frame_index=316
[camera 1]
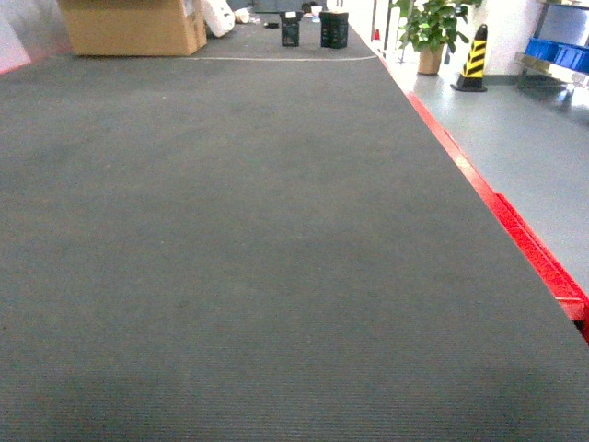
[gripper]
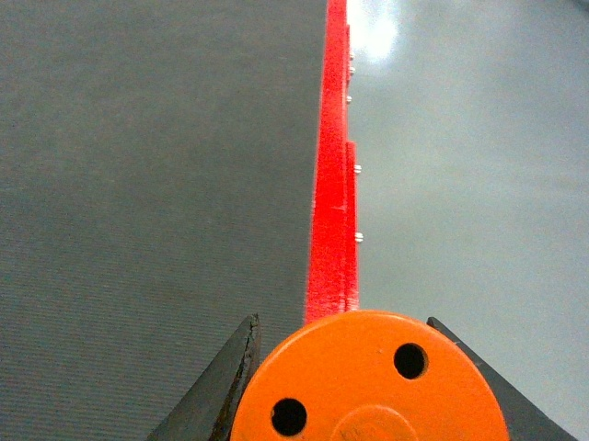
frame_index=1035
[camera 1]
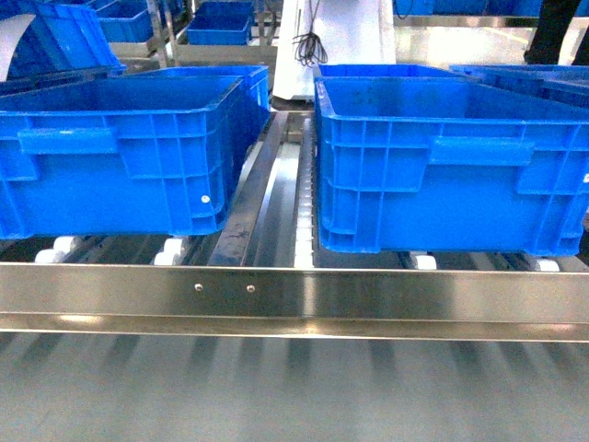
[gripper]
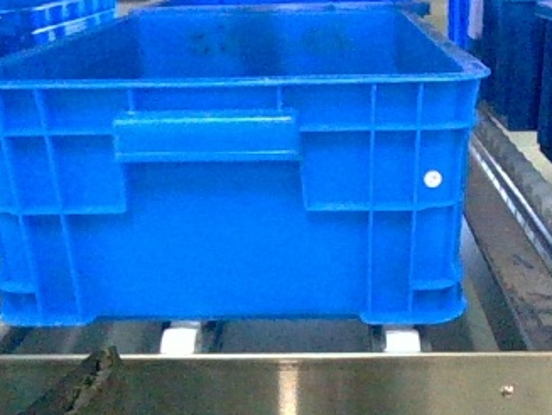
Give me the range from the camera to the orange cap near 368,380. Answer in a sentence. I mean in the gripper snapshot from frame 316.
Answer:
Judging by eye, the orange cap near 368,380 is 6.2 centimeters from the camera.
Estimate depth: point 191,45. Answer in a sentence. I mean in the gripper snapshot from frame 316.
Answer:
The depth of point 191,45 is 48.6 centimeters.
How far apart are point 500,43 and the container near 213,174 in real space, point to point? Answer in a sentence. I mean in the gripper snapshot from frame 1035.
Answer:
A straight line from point 500,43 to the container near 213,174 would be 58.8 centimeters long.
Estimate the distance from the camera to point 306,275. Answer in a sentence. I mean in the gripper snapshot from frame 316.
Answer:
The depth at point 306,275 is 28.7 centimeters.
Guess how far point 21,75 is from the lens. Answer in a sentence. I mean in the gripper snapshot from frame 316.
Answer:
Relative to the camera, point 21,75 sits at a depth of 41.2 centimeters.
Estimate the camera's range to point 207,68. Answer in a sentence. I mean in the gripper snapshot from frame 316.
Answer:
In camera coordinates, point 207,68 has a depth of 45.6 centimeters.
